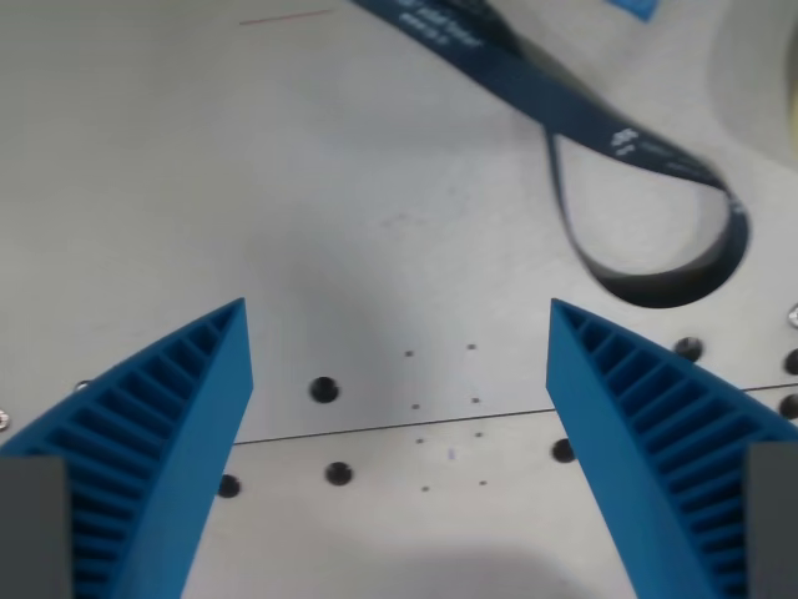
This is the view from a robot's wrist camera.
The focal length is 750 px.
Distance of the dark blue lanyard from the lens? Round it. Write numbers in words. thirty-six centimetres
